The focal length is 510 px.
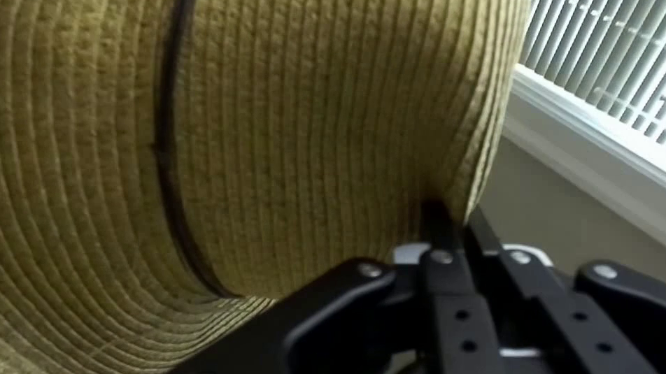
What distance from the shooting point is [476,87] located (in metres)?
0.14

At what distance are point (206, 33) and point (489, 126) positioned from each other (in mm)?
83

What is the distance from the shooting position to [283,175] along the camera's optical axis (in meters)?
0.16

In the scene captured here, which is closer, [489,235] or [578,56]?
[489,235]

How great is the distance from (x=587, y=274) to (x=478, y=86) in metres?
0.06

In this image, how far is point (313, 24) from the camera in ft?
0.46

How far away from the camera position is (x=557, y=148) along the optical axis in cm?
84.7

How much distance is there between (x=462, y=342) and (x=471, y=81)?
0.07m

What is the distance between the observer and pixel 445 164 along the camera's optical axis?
5.92 inches

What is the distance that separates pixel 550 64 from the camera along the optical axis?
821mm

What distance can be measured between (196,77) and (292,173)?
3.9 cm

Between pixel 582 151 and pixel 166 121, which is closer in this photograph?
pixel 166 121

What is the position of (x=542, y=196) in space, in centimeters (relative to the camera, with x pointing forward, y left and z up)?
(92.2, -38.3, -1.8)

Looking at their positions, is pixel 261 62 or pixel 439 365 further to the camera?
pixel 261 62

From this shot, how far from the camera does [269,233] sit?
171 mm

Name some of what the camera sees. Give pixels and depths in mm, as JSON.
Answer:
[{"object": "tan straw hat", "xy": [296, 104], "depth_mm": 149}]

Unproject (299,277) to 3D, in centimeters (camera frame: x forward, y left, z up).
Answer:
(18.1, 1.2, -3.2)

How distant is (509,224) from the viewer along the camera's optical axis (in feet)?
3.33
